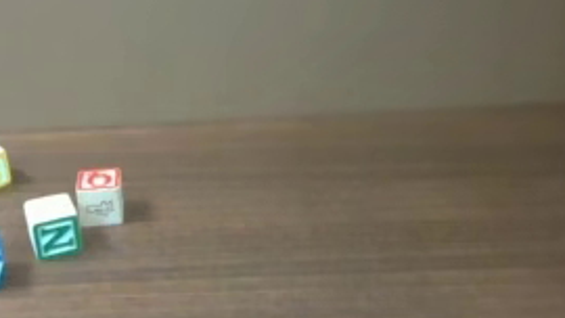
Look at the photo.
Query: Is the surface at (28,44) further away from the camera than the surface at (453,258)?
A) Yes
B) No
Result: A
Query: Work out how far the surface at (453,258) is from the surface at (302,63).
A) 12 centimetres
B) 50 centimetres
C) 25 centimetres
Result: C
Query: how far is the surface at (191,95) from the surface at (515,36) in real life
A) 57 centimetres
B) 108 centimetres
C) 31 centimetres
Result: C
